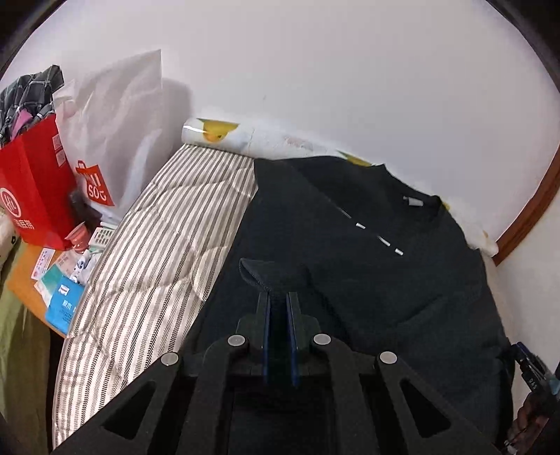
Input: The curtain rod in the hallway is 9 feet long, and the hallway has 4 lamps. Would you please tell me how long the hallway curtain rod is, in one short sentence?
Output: The hallway curtain rod is 9 feet long.
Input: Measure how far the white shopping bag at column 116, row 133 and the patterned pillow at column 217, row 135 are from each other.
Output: About 16.2 centimetres.
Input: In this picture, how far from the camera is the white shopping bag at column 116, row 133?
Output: About 21.8 centimetres.
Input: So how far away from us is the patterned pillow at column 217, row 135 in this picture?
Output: About 28.8 centimetres.
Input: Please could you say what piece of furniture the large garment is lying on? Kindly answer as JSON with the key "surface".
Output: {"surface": "bed"}
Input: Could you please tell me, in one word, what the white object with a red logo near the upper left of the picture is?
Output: Bag
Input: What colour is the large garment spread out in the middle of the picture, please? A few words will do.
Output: Black or very dark
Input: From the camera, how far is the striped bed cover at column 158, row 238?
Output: About 19.0 centimetres.
